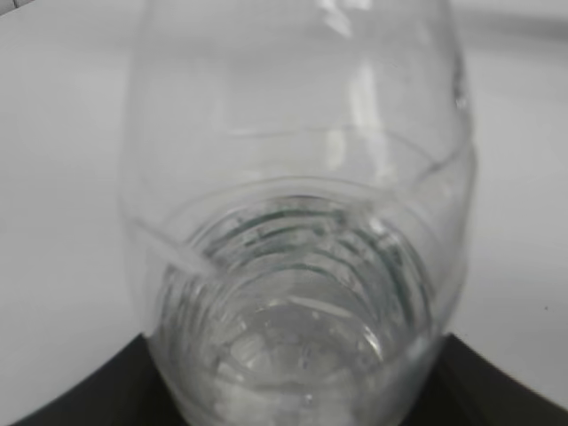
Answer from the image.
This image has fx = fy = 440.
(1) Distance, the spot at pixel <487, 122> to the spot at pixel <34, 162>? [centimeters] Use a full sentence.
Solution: A straight line from the spot at pixel <487, 122> to the spot at pixel <34, 162> would be 27.8 centimeters long.
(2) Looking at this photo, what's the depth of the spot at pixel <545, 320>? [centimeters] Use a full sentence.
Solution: Measured from the camera, the spot at pixel <545, 320> is 18.1 centimeters away.
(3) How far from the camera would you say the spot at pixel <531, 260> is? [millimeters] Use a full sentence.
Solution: The depth of the spot at pixel <531, 260> is 203 millimeters.
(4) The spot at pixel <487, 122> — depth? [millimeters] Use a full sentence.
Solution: The range from the camera to the spot at pixel <487, 122> is 281 millimeters.
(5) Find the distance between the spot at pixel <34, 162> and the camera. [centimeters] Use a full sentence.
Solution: The spot at pixel <34, 162> lies at roughly 25.7 centimeters from the camera.
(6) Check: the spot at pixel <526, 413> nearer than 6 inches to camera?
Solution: yes
